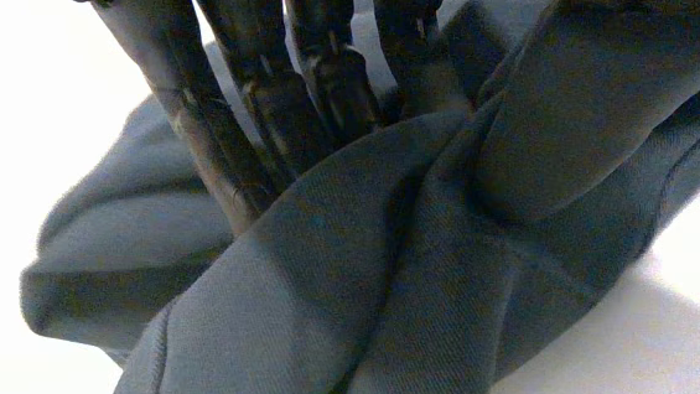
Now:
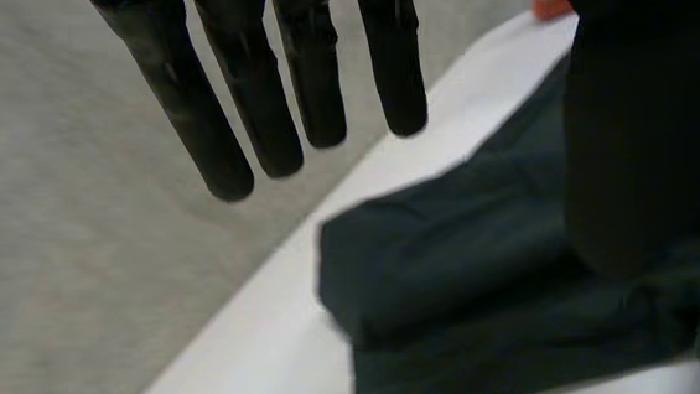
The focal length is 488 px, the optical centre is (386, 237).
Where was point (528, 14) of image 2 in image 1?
out of view
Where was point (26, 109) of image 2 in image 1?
out of view
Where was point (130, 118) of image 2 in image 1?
out of view
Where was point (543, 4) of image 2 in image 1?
out of view
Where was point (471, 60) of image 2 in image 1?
out of view
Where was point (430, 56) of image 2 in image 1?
out of view
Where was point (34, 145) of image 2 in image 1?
out of view
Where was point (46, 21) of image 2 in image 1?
out of view
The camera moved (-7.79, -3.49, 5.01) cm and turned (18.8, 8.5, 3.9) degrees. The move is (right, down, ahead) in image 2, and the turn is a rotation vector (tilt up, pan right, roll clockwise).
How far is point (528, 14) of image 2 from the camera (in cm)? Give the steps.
In image 1: out of view, so can't triangulate
Depth ≈ 79.9 cm
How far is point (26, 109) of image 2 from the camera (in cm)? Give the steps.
In image 1: out of view, so can't triangulate
Depth ≈ 50.8 cm
